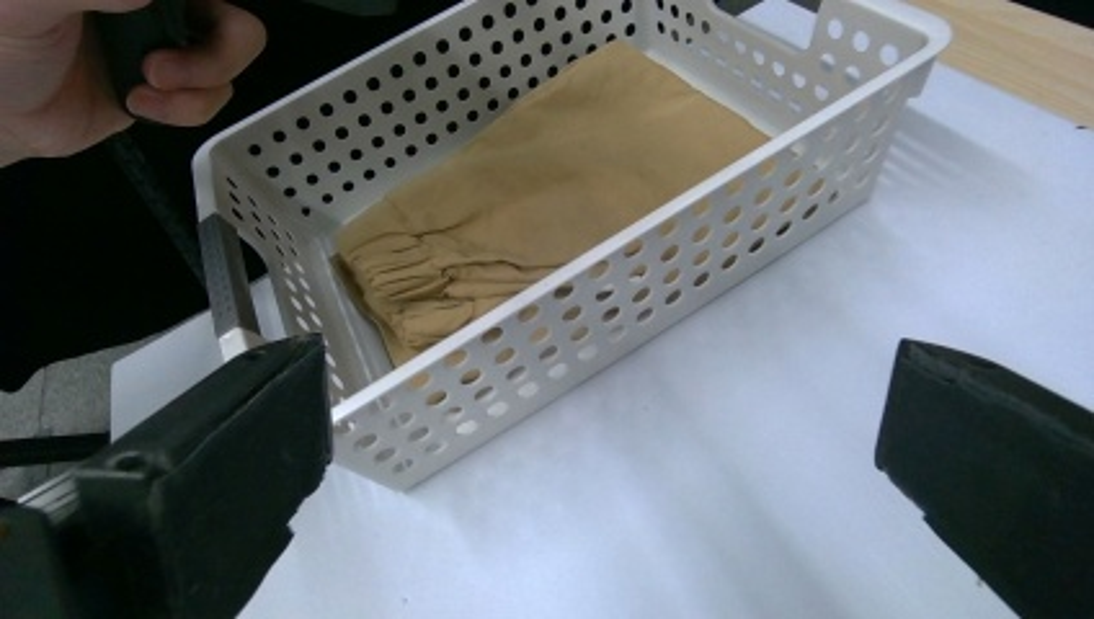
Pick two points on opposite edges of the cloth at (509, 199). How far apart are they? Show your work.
Actual size: about 21.9 cm
Edges: (360, 291), (693, 88)
Size in pixels = sqrt((693 - 360)^2 + (291 - 88)^2) = 390 px
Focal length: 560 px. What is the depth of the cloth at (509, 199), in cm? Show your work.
Depth = focal length * actual size / size in pixels = 560 * 21.9 / 390 = 31.4 cm
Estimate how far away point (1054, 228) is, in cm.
24.2
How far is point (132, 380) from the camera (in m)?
0.327
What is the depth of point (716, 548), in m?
0.207
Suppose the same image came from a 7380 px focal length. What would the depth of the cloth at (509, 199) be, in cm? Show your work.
Depth = focal length * actual size / size in pixels = 7380 * 21.9 / 390 = 414.4 cm
